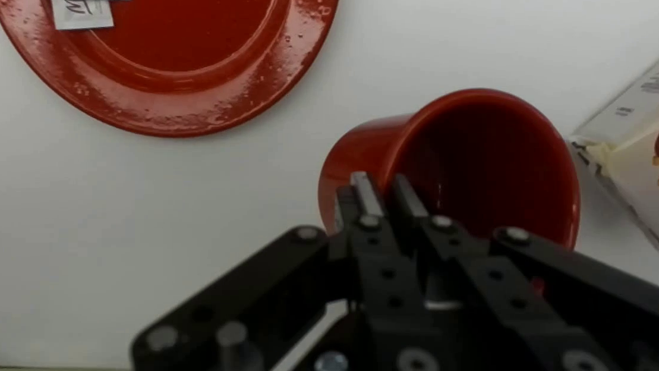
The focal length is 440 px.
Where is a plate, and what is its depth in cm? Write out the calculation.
Position in the image: (202, 103)
Edges: (10, 39), (324, 39)
Apparent size = 324 - 10 = 314 px
True size ≈ 24.4 cm
Distance = focal length × true size / apparent size = 440 × 24.4 / 314 = 34.2 cm
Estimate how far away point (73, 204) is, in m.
0.403
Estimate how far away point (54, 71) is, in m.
0.350
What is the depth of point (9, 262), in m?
0.424
